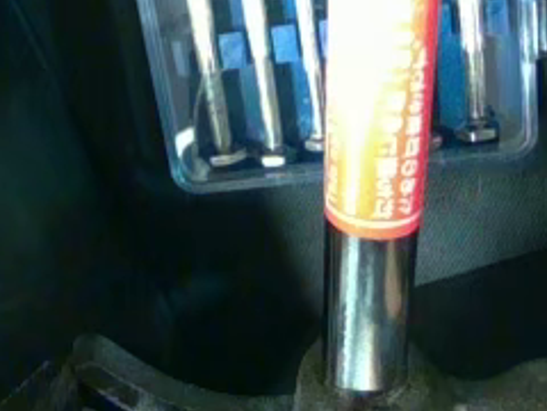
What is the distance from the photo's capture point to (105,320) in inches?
5.83

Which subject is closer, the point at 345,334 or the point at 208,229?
the point at 345,334

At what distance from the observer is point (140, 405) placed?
9.5 centimetres

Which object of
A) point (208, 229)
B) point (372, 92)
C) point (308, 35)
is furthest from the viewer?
point (208, 229)

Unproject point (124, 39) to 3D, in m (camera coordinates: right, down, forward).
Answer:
(-0.031, -0.034, 0.149)

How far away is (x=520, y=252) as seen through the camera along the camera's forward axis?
6.45 inches

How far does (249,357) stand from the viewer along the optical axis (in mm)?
177

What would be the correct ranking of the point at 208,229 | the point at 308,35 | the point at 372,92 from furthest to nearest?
the point at 208,229
the point at 308,35
the point at 372,92

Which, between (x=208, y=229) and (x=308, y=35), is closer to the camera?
(x=308, y=35)

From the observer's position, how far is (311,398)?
0.092 meters

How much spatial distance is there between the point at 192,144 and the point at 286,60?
25 millimetres

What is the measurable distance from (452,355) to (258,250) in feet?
0.153

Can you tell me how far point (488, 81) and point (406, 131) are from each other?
7.2cm

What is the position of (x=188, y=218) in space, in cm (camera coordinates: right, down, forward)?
(-1.9, 0.3, 16.4)

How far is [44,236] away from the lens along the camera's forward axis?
0.444 ft

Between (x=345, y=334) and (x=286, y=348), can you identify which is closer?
(x=345, y=334)

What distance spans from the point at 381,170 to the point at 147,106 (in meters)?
0.088

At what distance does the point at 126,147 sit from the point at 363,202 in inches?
3.58

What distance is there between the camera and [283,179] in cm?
14.6

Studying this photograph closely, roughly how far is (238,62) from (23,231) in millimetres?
50

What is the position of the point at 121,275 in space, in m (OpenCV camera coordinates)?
(-0.032, 0.015, 0.159)

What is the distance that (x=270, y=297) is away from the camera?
0.560 ft

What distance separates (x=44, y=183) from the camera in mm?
140
